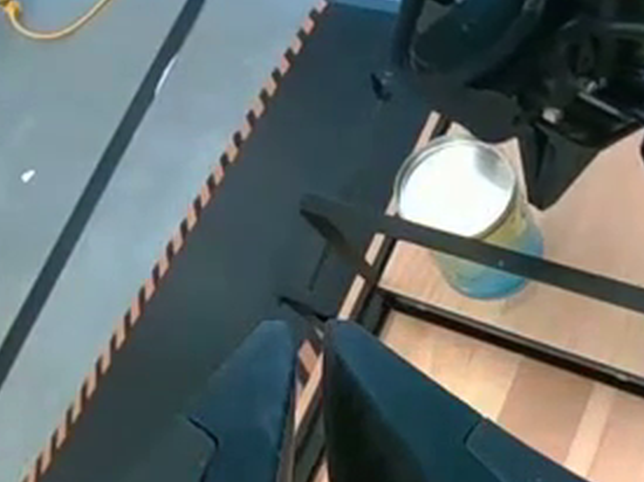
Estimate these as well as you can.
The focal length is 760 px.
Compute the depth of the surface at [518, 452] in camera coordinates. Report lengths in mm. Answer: approx. 70 mm
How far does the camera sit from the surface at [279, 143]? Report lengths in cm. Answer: approx. 179.5 cm
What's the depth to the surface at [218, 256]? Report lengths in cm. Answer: approx. 172.7 cm
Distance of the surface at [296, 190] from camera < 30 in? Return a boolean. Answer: false
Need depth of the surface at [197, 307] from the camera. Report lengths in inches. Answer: approx. 66.6 in
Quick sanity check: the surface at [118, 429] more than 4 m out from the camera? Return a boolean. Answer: false
